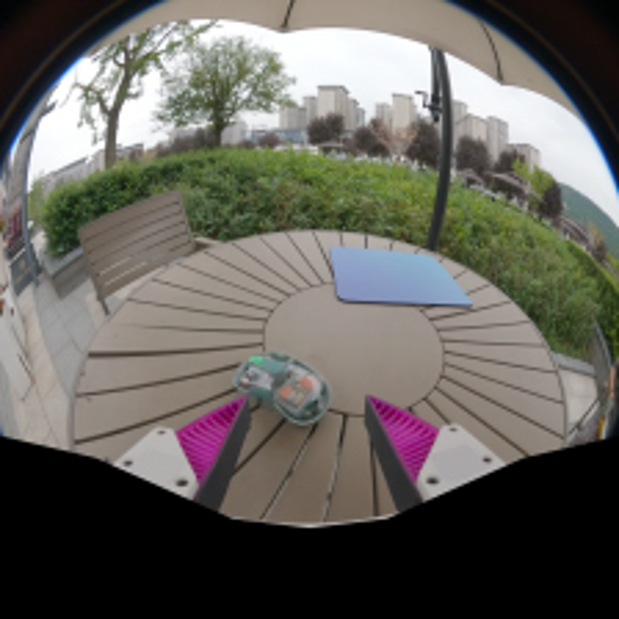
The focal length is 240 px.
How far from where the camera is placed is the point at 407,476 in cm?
6.9

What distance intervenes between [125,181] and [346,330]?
11.381ft

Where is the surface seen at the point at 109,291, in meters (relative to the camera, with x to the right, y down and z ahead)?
(-0.721, -0.062, 0.637)

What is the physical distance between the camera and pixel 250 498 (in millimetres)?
142

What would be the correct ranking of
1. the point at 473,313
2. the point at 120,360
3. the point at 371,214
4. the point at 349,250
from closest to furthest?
the point at 120,360, the point at 473,313, the point at 349,250, the point at 371,214

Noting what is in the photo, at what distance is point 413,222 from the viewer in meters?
1.442

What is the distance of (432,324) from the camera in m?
0.330

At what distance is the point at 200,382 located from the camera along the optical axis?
0.235 m

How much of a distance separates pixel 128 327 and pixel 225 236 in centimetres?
207.4

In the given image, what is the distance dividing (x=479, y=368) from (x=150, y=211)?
1.084 m

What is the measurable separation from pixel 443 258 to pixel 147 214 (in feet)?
3.354

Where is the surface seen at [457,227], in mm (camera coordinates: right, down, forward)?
(1062, -582, 1436)

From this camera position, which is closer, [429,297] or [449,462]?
[449,462]

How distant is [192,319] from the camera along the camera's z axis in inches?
12.48

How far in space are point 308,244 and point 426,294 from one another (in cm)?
29.3

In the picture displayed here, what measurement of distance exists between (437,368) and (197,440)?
271 millimetres

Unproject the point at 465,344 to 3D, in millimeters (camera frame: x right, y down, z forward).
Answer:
(227, 51, 297)

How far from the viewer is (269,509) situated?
0.137 meters

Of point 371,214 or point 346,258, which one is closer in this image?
point 346,258

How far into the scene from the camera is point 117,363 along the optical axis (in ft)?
0.767

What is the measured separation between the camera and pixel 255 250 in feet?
1.701

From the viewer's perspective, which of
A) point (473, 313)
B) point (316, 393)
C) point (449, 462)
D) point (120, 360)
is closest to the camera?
point (449, 462)

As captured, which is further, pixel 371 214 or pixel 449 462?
pixel 371 214
